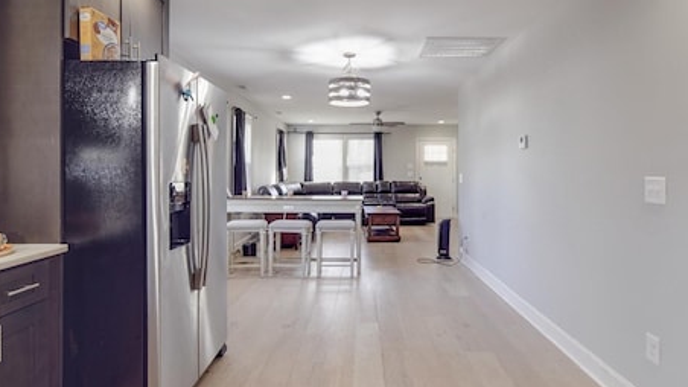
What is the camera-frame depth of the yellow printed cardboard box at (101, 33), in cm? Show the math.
Edge pixels: (93, 7), (93, 60)
True size across the view: about 25.1 cm
Size in pixels = 60 - 7 = 53 px
Focal length: about 450 px
Depth = focal length * true size / size in pixels = 450 * 25.1 / 53 = 213.1 cm
